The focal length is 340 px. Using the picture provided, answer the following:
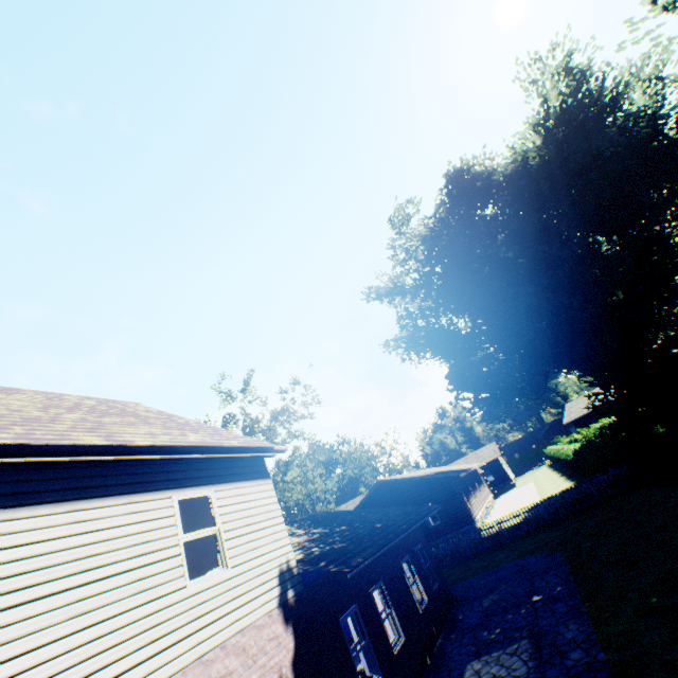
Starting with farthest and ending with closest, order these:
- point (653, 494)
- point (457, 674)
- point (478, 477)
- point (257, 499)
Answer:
point (478, 477), point (653, 494), point (457, 674), point (257, 499)

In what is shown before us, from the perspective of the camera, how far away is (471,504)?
29.0 meters

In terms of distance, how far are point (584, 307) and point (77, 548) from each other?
2936 cm

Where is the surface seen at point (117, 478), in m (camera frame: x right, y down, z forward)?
(-3.82, 2.40, 5.84)

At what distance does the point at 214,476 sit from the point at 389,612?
285 inches

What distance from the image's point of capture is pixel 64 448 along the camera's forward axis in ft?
16.5

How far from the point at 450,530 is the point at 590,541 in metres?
13.7

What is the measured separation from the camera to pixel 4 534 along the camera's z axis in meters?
4.30

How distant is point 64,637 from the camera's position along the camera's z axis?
4230 millimetres

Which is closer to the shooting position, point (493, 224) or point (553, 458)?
point (493, 224)

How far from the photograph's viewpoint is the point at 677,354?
74.1ft

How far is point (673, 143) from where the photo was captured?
19234mm

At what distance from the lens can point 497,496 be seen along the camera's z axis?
1891 inches

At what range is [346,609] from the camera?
8.77 metres

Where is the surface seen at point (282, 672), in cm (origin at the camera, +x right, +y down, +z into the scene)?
(-106, 625, 636)

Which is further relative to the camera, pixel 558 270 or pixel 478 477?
pixel 478 477

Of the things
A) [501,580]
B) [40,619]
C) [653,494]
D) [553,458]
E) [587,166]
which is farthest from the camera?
[553,458]

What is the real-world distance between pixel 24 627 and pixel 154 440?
125 inches

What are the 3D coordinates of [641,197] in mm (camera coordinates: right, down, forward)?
(21315, -9967, 23891)

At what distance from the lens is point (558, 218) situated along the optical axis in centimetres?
2472

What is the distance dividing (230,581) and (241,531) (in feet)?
3.23

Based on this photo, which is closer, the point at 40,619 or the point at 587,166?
the point at 40,619

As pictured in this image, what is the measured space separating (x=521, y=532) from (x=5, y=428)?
25.0m
